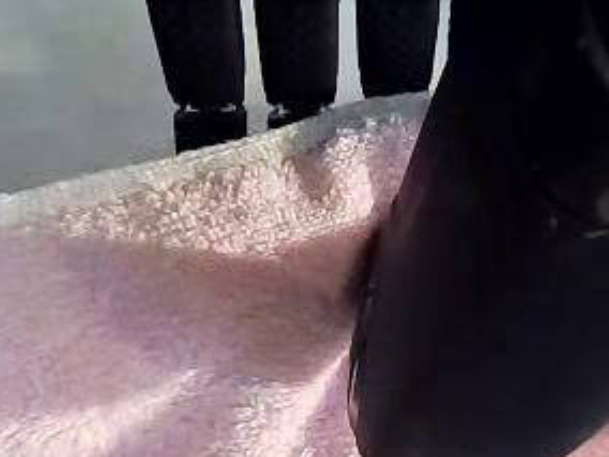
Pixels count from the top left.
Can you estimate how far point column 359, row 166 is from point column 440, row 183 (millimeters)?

around 35 millimeters

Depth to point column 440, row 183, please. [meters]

around 0.068 meters

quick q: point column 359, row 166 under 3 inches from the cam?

no

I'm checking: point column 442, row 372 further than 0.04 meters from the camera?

yes

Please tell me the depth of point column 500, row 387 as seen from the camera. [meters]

around 0.074 meters

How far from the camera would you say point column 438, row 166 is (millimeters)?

around 68 millimeters

